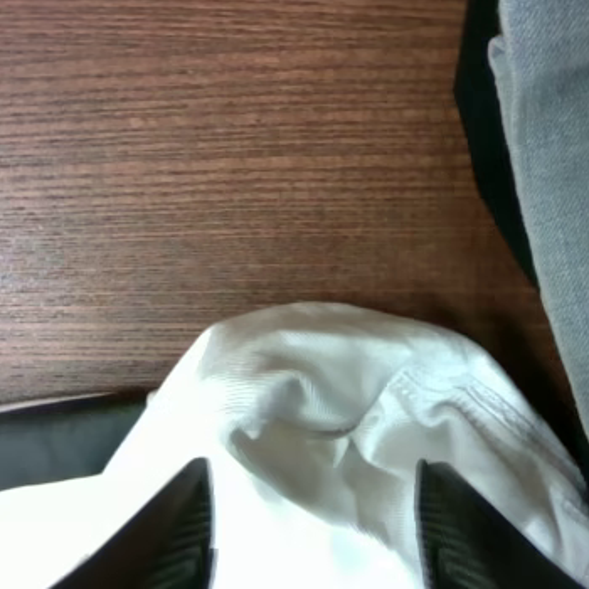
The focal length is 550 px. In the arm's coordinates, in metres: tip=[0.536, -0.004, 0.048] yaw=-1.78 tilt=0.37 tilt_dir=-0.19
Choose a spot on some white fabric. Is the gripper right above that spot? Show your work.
White fabric: at (320, 392)
Going straight down, the gripper lands at: (329, 426)
Offset right in the image ≈ -0.002 m
Offset up in the image ≈ 0.008 m
Image right, in the arm's axes = (cos(yaw), sin(yaw)) = (cos(-1.78), sin(-1.78)) = (-0.208, -0.978)
Image up, in the arm's axes = (-sin(yaw), cos(yaw)) = (0.978, -0.208)
Move = offset right × image right + offset up × image up = -0.002 × (-0.208, -0.978) + 0.008 × (0.978, -0.208) = (0.008, 0.000) m
Target = tip + move = (0.536, -0.004) + (0.008, 0.000) = (0.544, -0.004) m
Length of the move = √(0.008² + 0.000²) = 0.008 m
Lined up (within 0.02 m)? 0.008 < 0.02, so yes
